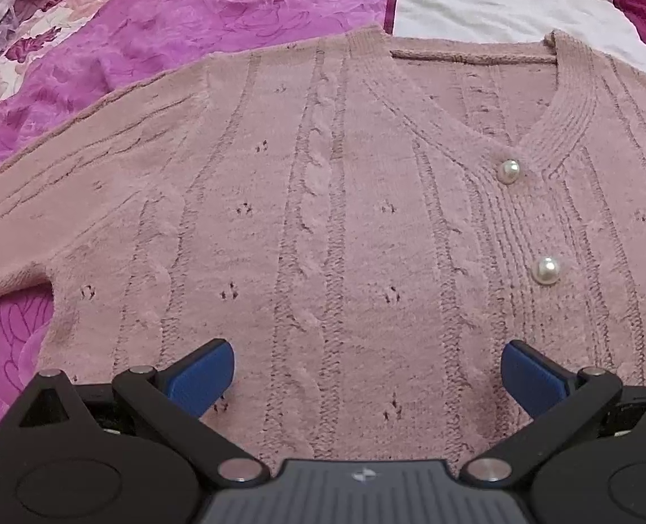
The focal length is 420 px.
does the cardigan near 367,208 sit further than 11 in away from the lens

no

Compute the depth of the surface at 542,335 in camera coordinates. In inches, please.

about 6.1 in

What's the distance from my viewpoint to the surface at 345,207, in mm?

about 207 mm

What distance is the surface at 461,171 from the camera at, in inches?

about 8.5 in

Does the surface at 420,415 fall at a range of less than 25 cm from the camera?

yes

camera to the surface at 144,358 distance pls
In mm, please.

about 173 mm

